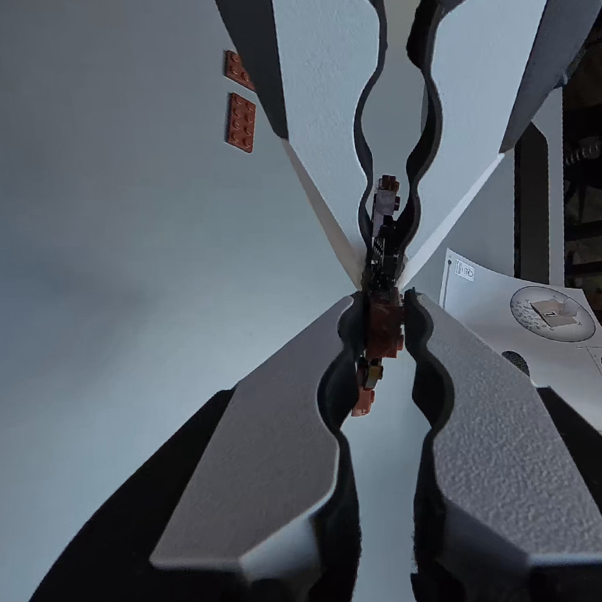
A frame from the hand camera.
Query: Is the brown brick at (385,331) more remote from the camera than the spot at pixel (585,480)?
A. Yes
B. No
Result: A
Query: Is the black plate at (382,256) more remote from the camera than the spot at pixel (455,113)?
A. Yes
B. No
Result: A
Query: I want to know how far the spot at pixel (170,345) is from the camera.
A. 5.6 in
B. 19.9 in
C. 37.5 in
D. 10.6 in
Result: D
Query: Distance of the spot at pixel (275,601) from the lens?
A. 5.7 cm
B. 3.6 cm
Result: A
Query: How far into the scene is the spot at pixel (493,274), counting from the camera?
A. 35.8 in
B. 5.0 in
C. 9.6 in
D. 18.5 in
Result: D
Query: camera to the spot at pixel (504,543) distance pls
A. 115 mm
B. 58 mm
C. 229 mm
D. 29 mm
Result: B
